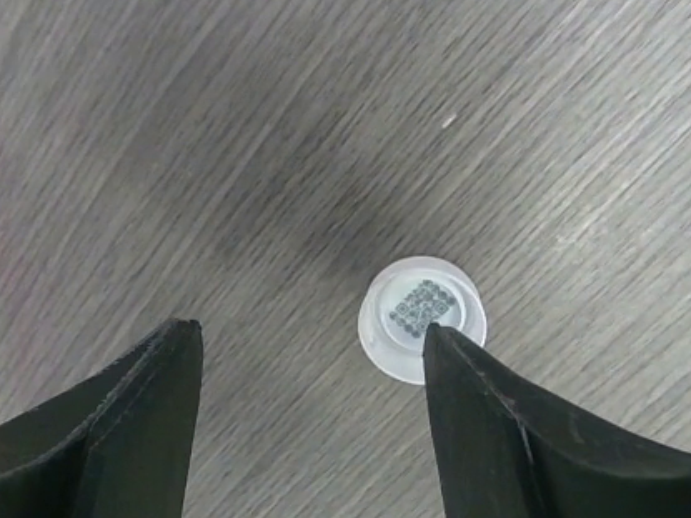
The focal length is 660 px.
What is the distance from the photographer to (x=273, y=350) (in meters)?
0.178

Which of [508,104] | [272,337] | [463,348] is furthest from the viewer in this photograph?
[272,337]

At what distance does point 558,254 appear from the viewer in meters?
0.160

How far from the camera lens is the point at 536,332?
167 millimetres

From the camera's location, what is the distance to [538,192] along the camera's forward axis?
6.13 inches

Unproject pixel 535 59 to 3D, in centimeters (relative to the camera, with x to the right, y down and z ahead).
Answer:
(4.2, -4.4, 14.6)

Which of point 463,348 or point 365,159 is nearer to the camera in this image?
point 463,348

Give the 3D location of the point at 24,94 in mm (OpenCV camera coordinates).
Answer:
(-82, -42, 163)

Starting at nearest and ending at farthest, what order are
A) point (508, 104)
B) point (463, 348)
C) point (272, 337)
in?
1. point (463, 348)
2. point (508, 104)
3. point (272, 337)

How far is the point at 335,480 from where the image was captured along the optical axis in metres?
0.190

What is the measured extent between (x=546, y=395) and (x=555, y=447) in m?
0.027

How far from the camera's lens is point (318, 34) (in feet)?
0.492

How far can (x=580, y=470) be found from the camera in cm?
6.6

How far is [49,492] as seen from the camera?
6.8 centimetres

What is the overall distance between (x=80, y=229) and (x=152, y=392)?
0.277ft

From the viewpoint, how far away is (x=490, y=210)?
158mm

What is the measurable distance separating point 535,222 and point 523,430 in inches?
3.19

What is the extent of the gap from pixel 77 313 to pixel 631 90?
0.154 metres

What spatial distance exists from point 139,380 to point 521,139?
0.100 m

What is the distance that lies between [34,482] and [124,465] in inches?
1.04

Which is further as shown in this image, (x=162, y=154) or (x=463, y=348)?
(x=162, y=154)

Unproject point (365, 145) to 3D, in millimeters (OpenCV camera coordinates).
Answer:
(5, -27, 157)
